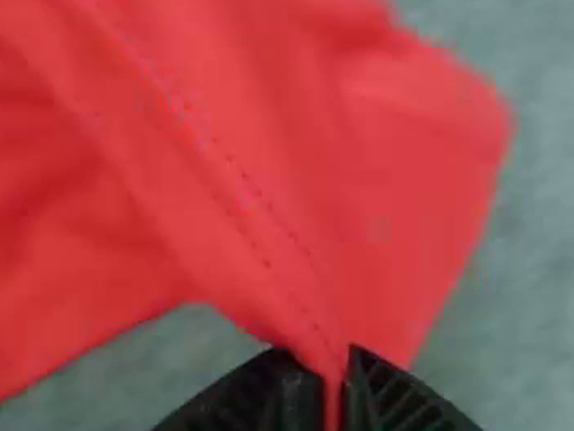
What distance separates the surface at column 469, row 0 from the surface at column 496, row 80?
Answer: 1.4 inches
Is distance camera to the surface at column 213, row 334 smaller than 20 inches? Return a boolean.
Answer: true
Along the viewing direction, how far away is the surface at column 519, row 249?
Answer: 12.6 inches
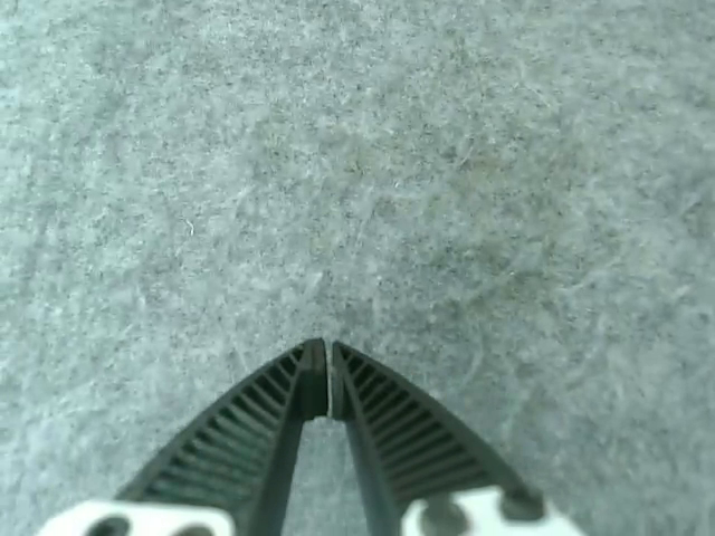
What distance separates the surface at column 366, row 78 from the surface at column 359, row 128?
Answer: 0.9 inches
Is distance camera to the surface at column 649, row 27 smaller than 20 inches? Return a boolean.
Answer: true
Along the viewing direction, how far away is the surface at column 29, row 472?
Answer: 5.7 inches
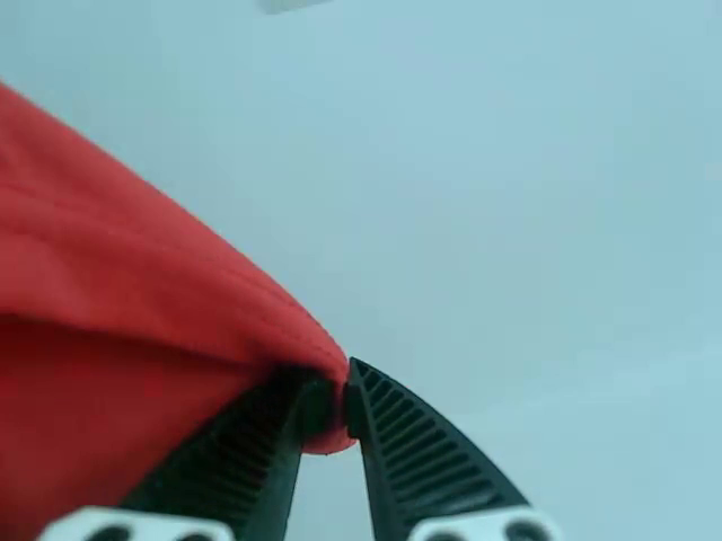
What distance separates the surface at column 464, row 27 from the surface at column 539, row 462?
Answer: 16.8 inches
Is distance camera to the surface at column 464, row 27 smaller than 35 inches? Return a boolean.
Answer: true
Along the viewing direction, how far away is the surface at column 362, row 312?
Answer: 18.5 inches
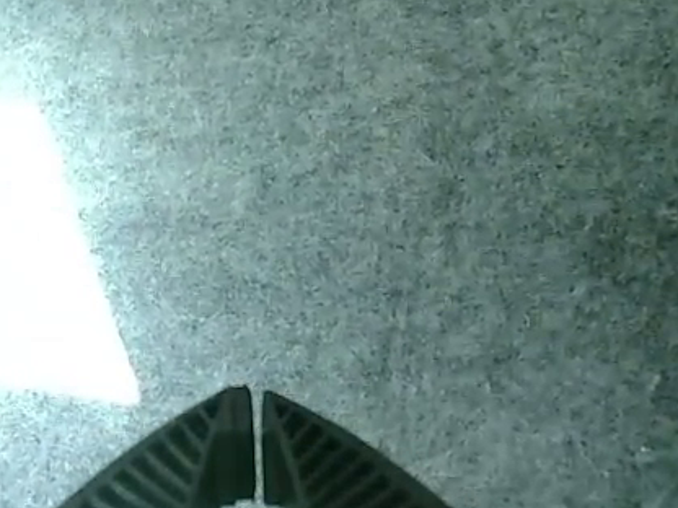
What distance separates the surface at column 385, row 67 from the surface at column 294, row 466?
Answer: 8.6 inches
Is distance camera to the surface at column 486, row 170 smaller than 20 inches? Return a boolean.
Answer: true
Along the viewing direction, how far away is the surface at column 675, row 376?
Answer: 10.3 inches
